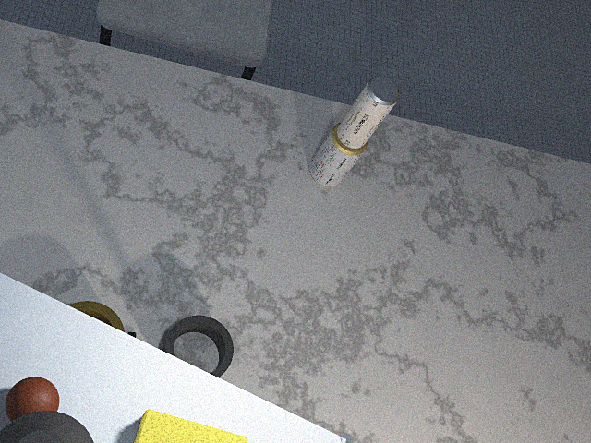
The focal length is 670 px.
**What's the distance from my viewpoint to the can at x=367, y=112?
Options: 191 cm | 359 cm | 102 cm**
102 cm

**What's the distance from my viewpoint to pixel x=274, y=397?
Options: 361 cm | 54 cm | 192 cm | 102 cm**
102 cm

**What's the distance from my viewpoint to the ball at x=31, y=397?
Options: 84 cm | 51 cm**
51 cm

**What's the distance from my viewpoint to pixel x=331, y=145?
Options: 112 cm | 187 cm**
112 cm

